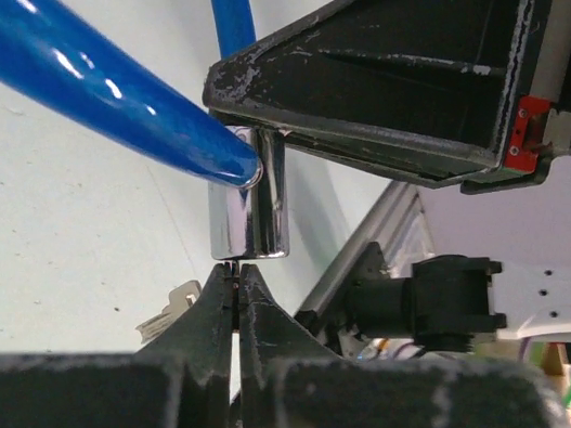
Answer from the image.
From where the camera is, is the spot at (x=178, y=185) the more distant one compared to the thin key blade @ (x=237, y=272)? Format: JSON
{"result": true}
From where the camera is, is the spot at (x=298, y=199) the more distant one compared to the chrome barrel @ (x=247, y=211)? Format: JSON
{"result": true}
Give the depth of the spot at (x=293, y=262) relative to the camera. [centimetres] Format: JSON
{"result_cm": 44.5}
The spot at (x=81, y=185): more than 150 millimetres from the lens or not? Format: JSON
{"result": true}
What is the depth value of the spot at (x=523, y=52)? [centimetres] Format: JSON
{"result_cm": 12.4}
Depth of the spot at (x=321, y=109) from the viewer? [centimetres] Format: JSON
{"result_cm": 13.2}
